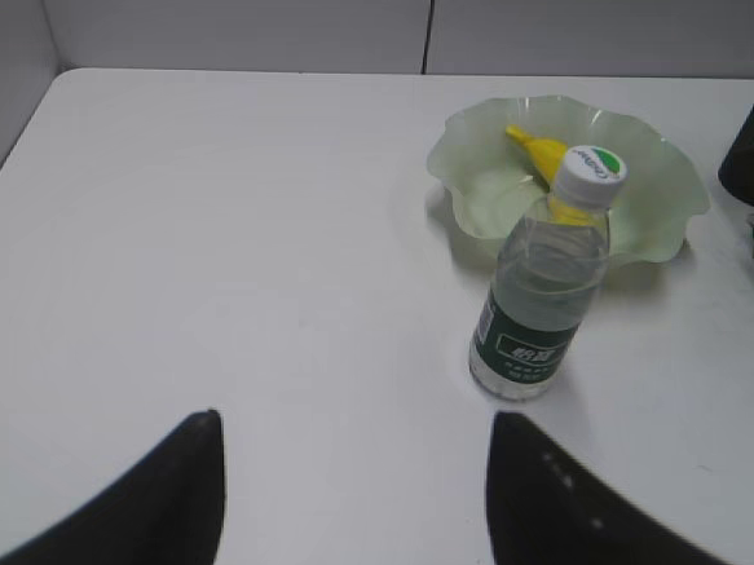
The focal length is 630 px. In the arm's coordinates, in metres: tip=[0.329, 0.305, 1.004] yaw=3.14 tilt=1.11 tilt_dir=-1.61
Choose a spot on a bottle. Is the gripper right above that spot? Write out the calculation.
Bottle: at (541, 312)
Spot straight below the gripper: below the picture
Offset right in the picture ≈ 0.115 m
Offset up in the picture ≈ 0.170 m
Picture right, in the arm's axes = (cos(yaw), sin(yaw)) = (cos(3.14), sin(3.14)) = (-1.000, 0.002)
Picture up, in the arm's axes = (-sin(yaw), cos(yaw)) = (-0.002, -1.000)
Move = offset right * picture right + offset up * picture up = 0.115 * (-1.000, 0.002) + 0.170 * (-0.002, -1.000) = (-0.115, -0.170) m
Goal = tip + move = (0.329, 0.305) + (-0.115, -0.170) = (0.214, 0.135) m
Length of the move = sqrt((-0.115)^2 + (-0.170)^2) = 0.205 m
Lined up (within 0.02 m)? 0.205 >= 0.02, so no
